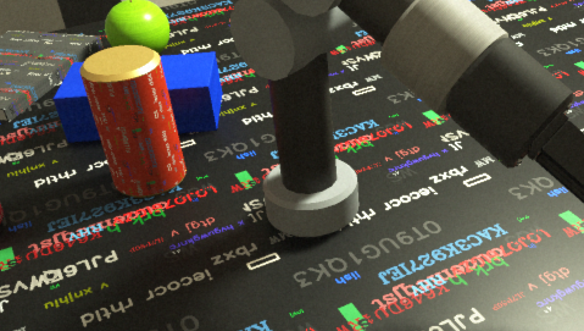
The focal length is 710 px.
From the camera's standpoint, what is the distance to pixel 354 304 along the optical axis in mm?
521

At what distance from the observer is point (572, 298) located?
50.0 centimetres

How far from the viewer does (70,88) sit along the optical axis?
754mm

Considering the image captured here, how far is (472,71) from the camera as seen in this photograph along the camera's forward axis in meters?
0.395

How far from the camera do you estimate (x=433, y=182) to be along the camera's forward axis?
2.103 feet

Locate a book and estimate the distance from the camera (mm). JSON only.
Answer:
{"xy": [3, 76], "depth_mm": 881}

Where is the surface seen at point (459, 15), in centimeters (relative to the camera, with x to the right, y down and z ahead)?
(9.9, -8.8, 42.0)

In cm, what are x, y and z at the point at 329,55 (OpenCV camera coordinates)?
(4.8, -13.5, 88.9)

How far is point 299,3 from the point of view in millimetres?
467

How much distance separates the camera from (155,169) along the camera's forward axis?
2.134ft

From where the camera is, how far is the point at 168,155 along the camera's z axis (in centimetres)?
65.4
